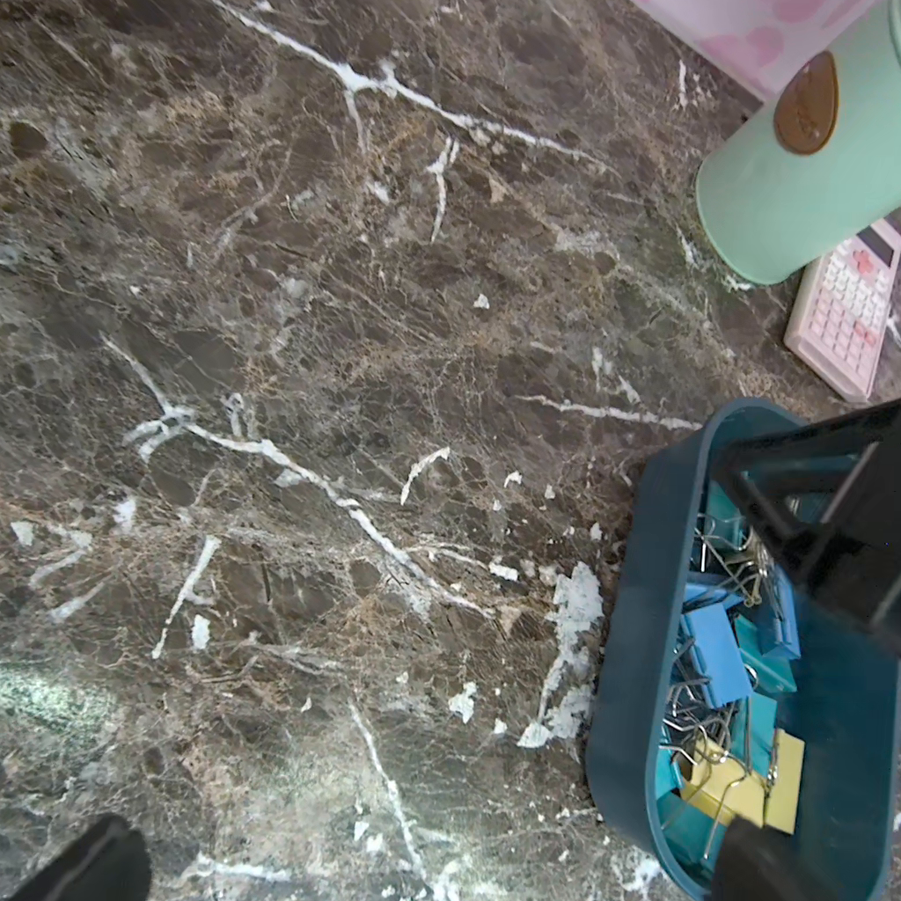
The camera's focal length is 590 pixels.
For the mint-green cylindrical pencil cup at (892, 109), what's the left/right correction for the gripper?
10.1 inches right

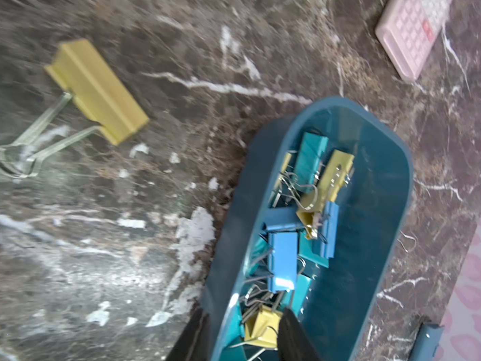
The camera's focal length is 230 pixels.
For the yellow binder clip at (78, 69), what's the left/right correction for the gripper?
3.5 inches left

